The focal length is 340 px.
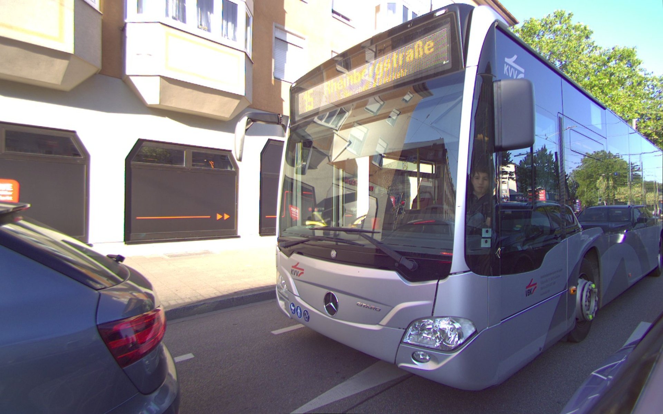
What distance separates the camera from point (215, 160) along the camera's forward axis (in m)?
11.0

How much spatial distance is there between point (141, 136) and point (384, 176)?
275 inches

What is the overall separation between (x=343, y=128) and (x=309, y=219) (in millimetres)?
1323

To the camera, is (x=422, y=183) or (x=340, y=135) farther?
(x=422, y=183)

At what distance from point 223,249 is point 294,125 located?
20.7 ft

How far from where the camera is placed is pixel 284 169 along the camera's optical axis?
4035 mm

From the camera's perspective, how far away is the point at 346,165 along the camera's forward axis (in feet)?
15.4

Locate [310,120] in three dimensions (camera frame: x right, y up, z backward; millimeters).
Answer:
(-176, 857, -3692)

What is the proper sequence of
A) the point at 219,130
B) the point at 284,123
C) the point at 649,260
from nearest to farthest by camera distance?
the point at 284,123, the point at 649,260, the point at 219,130

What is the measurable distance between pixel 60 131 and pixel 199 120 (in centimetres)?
304

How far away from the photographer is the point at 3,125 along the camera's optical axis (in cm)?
672

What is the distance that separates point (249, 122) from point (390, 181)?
5.67 feet

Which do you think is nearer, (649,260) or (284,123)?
(284,123)

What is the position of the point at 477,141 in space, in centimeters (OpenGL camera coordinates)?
(100, 39, -228)

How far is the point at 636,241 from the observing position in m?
5.41

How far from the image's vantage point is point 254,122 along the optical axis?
3928mm

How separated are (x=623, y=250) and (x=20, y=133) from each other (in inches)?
441

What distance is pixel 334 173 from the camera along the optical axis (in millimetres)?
4735

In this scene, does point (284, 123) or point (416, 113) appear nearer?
point (416, 113)

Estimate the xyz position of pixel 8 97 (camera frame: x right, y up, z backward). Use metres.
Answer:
(-6.25, 1.99, -6.72)

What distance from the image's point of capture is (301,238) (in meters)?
3.43

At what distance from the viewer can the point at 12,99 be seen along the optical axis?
675 centimetres

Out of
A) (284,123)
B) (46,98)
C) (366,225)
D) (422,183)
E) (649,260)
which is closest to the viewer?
(366,225)
